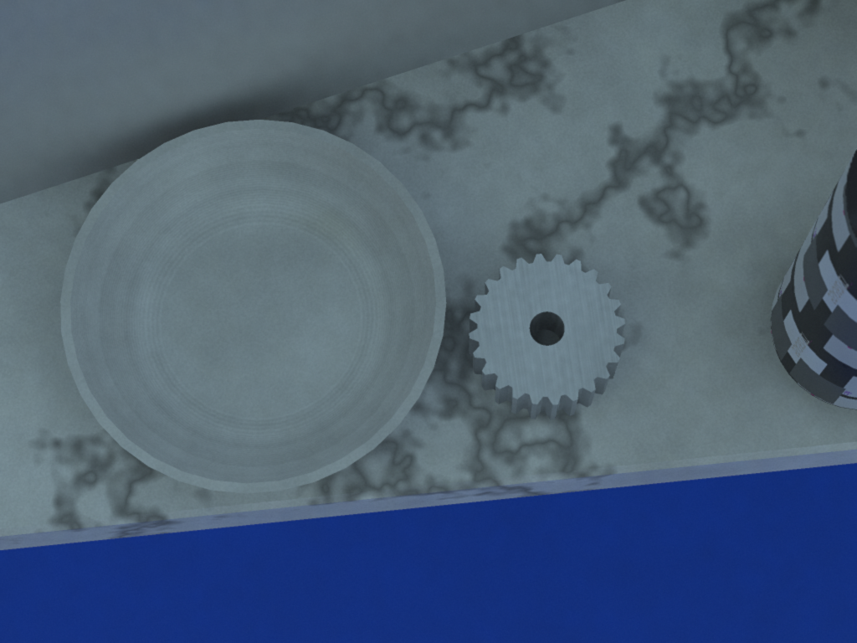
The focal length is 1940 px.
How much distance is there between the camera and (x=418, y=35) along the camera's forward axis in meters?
0.600

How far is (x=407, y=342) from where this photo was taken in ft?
1.927

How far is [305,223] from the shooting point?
1.992 feet

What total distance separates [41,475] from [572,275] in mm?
173

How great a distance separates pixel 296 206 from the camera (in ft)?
1.991

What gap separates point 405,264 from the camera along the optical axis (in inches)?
23.34

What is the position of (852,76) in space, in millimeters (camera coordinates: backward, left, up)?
(-621, -136, 78)

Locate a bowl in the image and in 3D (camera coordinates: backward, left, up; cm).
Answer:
[253, 306], at (-60.2, 5.4, 0.5)

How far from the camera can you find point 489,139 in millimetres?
618

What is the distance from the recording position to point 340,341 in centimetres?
59.9

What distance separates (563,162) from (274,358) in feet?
0.364

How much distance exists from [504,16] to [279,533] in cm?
90.3

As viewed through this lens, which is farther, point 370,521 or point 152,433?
point 370,521

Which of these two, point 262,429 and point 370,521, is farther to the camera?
point 370,521

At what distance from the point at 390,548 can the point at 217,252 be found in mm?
874

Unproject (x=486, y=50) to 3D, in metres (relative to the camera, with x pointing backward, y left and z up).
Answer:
(-0.626, -0.019, 0.087)

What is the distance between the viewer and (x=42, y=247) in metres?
0.613

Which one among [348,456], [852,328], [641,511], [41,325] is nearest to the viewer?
[852,328]
